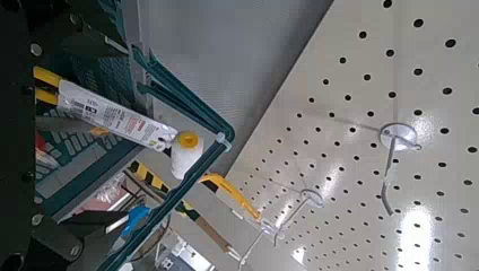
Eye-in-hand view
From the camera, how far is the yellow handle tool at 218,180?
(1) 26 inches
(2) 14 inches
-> (2)
